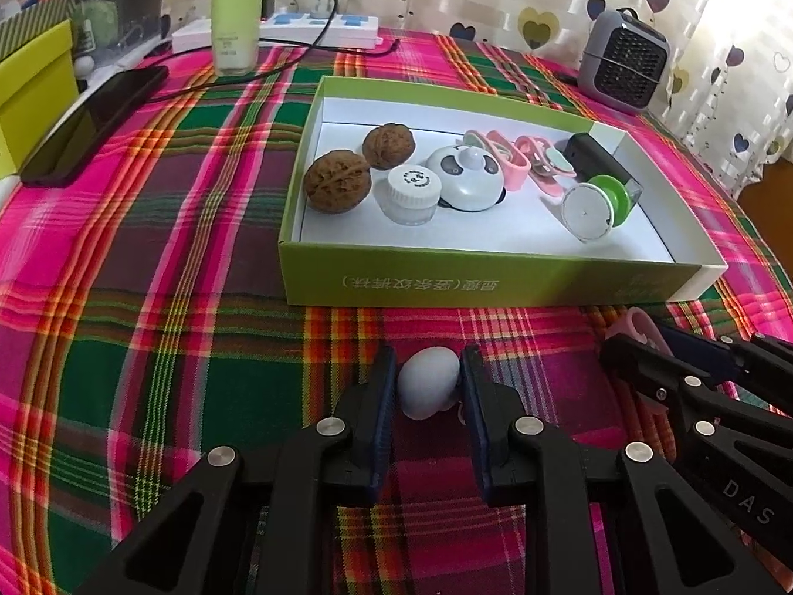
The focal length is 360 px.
1. From this photo, how wide is the white cap at (413, 184)? I need it in inches. Answer in JSON.
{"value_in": 1.0}
